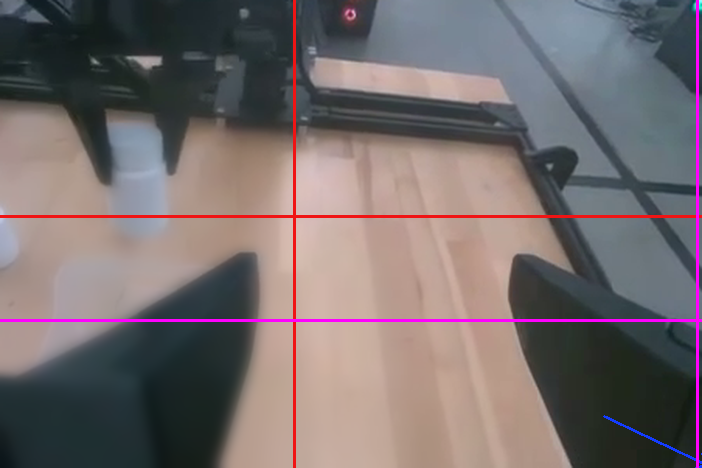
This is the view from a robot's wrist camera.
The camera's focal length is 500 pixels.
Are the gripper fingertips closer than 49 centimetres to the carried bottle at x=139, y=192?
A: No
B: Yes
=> B
